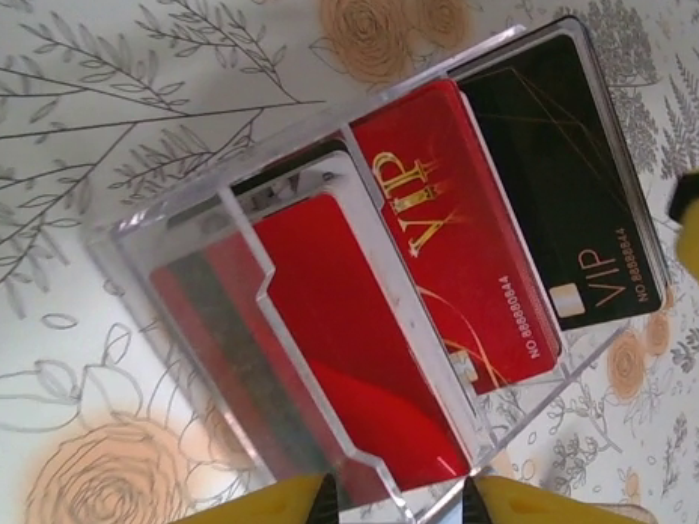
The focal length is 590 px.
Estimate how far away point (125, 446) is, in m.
0.152
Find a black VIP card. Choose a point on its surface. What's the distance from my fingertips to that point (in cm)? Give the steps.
Where the fingertips would meet: pixel (400, 501), depth ≈ 9.4 cm
Black VIP card: pixel (558, 181), depth ≈ 16.6 cm
Ahead = object depth - fingertip depth = 16.6 - 9.4 = 7.2 cm
Right of the fingertips ≈ 4.6 cm
Down from the fingertips ≈ -6.4 cm
Distance = √(ahead² + right² + down²) = √(7.2² + 4.6² + (-6.4)²) = 10.7 cm
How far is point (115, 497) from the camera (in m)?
0.149
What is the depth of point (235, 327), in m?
0.144
